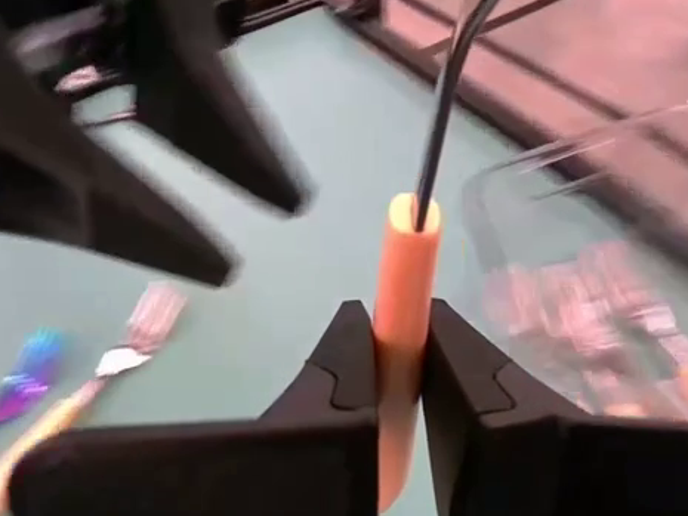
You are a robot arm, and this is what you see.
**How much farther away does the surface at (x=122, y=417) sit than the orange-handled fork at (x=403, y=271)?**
about 201mm

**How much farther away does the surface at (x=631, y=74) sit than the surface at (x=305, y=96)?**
about 1505mm

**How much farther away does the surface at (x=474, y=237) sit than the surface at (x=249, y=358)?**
about 50mm

